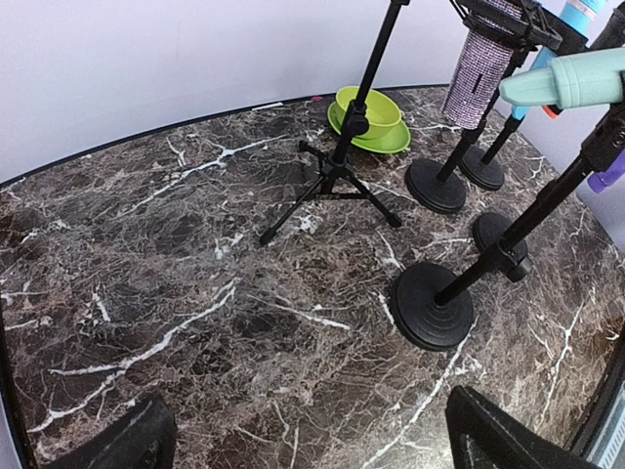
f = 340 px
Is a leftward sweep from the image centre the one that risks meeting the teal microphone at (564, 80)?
no
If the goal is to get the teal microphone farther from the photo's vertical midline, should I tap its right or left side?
left
